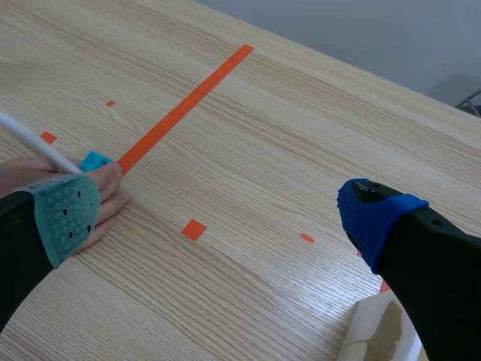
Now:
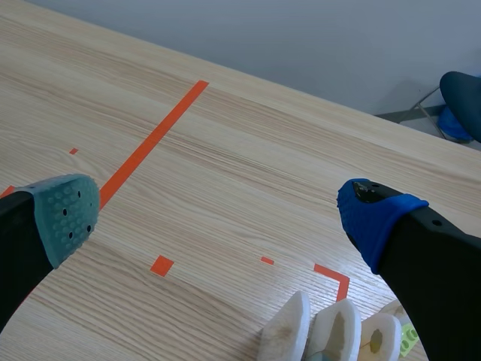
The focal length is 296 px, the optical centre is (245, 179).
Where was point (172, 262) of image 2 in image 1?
[204, 228]
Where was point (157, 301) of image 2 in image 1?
[186, 265]
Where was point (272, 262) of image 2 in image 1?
[312, 241]
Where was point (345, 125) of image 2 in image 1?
[399, 105]
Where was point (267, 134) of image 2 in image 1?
[314, 106]
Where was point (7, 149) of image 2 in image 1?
[44, 95]
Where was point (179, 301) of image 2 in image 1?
[210, 268]
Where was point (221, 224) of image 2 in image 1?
[259, 194]
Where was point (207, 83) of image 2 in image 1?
[253, 48]
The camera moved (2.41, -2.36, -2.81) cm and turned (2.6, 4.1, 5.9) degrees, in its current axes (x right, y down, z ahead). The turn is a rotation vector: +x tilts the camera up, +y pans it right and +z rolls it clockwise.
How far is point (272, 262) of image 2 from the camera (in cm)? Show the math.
In image 1: (312, 241)
Lens distortion: small
Without the rotation = (312, 241) rotated by (-2.6, -4.1, -5.9) degrees = (297, 248)
Parallax in x = 297 - 272 = 25 px
Pixels from centre = 297 - 245 = 52 px
Depth = (focal length * move right - pixels from centre * move ahead) / parallax = (296 * 2.41 - 52 * (-2.81)) / 25 = (713.36 - (-146.12)) / 25 = 859.48 / 25 = 34.4 cm
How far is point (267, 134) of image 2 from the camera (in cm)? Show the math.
In image 1: (314, 106)
Lens distortion: small
Without the rotation = (314, 106) rotated by (-2.6, -4.1, -5.9) degrees = (284, 115)
Parallax in y = 115 - 134 = -19 px
Pixels from centre = 115 - 179 = -64 px
Depth = (focal length * move down - pixels from centre * move ahead) / parallax = (296 * (-2.36) - (-64) * (-2.81)) / (-19) = (-698.56 - 179.84) / (-19) = -878.4 / (-19) = 46.2 cm
